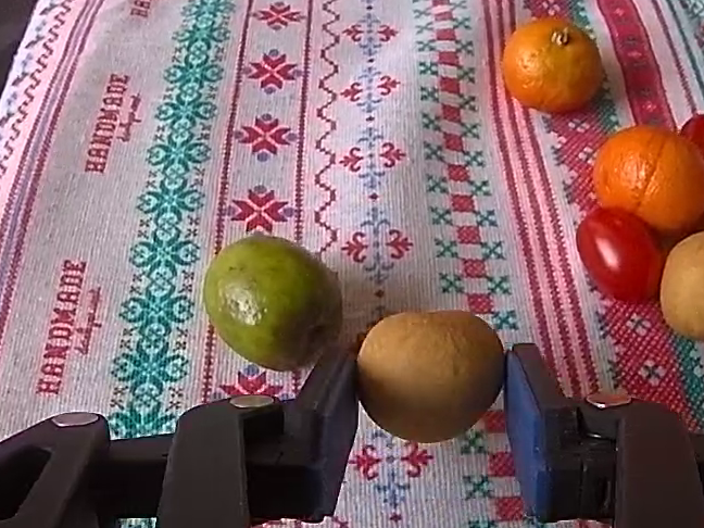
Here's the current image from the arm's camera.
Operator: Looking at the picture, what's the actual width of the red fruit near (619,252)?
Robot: Width-wise, the red fruit near (619,252) comes in at 20 millimeters.
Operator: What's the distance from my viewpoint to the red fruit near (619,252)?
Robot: Looking through the camera, the red fruit near (619,252) is about 206 millimeters away.
